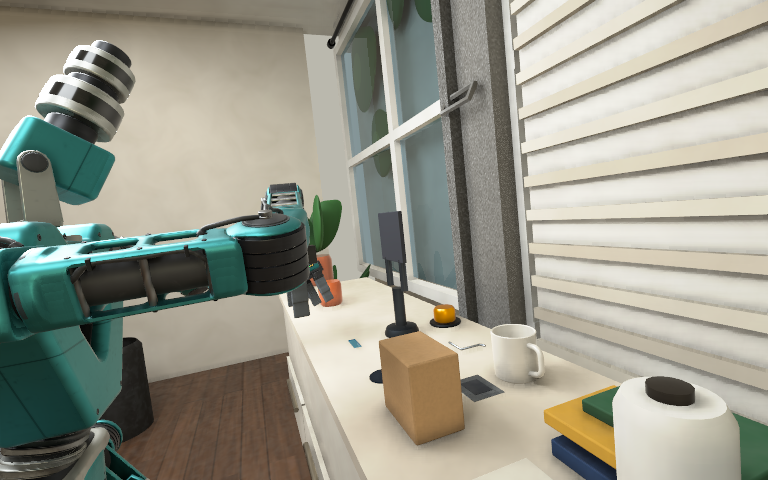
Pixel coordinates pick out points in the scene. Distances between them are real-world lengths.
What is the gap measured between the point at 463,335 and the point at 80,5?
3289 millimetres

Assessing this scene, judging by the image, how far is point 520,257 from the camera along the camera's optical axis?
131.1cm

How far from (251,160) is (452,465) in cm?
288.9

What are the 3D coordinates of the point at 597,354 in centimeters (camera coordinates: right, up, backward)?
(61.4, -32.9, -105.8)

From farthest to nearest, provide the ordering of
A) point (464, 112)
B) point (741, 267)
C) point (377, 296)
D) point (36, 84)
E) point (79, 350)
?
1. point (36, 84)
2. point (377, 296)
3. point (464, 112)
4. point (741, 267)
5. point (79, 350)

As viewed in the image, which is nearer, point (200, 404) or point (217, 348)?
point (200, 404)

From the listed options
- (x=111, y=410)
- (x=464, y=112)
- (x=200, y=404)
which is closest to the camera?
(x=464, y=112)

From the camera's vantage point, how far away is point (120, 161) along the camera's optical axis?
2.673 meters

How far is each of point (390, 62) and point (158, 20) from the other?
1868 millimetres

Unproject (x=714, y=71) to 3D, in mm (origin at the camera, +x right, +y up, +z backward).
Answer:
(649, 331, -723)

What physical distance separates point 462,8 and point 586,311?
112.7cm

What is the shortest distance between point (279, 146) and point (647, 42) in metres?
2.681

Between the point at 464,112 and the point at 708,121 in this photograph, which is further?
the point at 464,112

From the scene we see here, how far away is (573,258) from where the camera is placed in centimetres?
109.5

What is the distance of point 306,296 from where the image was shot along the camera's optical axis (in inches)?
26.45

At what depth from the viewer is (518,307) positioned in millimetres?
1315

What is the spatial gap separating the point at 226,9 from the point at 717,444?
3376 millimetres

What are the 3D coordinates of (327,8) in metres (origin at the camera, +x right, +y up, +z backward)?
(-0.436, 1.787, -2.842)

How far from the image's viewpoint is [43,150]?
0.512 m

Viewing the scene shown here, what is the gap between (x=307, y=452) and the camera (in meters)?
1.245

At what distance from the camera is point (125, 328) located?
106.95 inches

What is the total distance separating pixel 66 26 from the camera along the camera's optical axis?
2540 mm

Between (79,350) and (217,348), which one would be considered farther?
(217,348)
